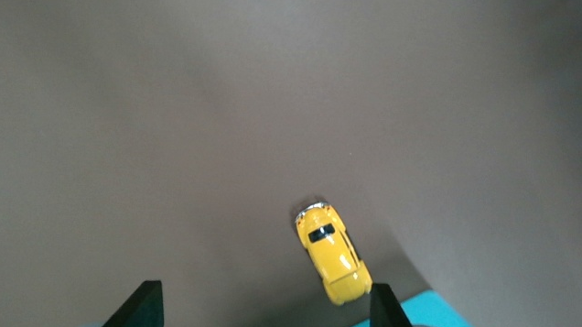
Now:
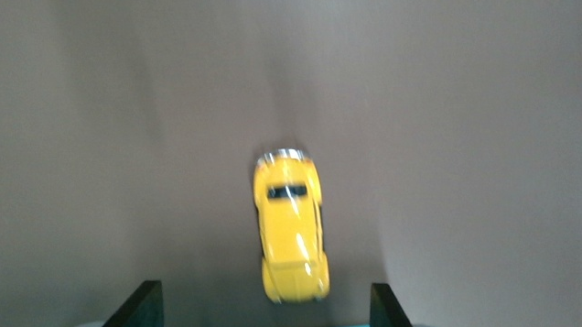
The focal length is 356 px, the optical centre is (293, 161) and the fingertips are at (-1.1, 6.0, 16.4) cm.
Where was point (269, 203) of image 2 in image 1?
[313, 244]
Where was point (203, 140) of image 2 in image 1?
[256, 219]
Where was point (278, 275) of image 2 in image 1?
[336, 287]
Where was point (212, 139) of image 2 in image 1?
[261, 216]
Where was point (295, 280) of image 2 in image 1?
[348, 286]
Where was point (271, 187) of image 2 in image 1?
[310, 233]
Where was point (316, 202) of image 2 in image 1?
[341, 230]
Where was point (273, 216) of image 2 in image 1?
[318, 251]
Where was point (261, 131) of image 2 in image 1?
[290, 198]
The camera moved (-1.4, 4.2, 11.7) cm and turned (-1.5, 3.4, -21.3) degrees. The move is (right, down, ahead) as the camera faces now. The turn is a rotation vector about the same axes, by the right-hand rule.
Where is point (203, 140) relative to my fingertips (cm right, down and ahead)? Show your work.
In image 1: (256, 219)
Lens distortion: small
Without the rotation = (256, 219) rotated by (1.5, -3.4, 21.3) degrees = (218, 189)
Shift in y = 189 - 140 = 49 px
Pixels from centre = 189 - 161 = 28 px
Depth = (focal length * move down - pixels from centre * move ahead) / shift = (356 * 4.2 - 28 * 11.7) / 49 = (1495.2 - 327.6) / 49 = 1167.6 / 49 = 23.8 cm
Right of the camera = (x - centre x) * depth / focal length = (203 - 293) * 23.8 / 356 = -6.0 cm
Down from the camera = (y - centre y) * depth / focal length = (140 - 161) * 23.8 / 356 = -1.4 cm
From the fingertips = (right, down, depth) - fingertips = (-6.0, -1.4, 23.8) - (-1.1, 6.0, 16.4) = (-4.9, -7.4, 7.4) cm
Is that point where the fingertips would close? no
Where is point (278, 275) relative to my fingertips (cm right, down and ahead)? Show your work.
In image 1: (336, 287)
Lens distortion: small
Without the rotation = (336, 287) rotated by (1.5, -3.4, 21.3) degrees = (269, 280)
Shift in x = 269 - 278 = -9 px, too small to triangulate
Estimated depth ≈ 22.3 cm
Right of the camera = (x - centre x) * depth / focal length = (278 - 293) * 22.3 / 356 = -0.9 cm
Down from the camera = (y - centre y) * depth / focal length = (275 - 161) * 22.3 / 356 = 7.1 cm
From the fingertips = (right, down, depth) - fingertips = (-0.9, 7.1, 22.3) - (-1.1, 6.0, 16.4) = (0.2, 1.1, 5.9) cm
Is that point where the fingertips would close? no
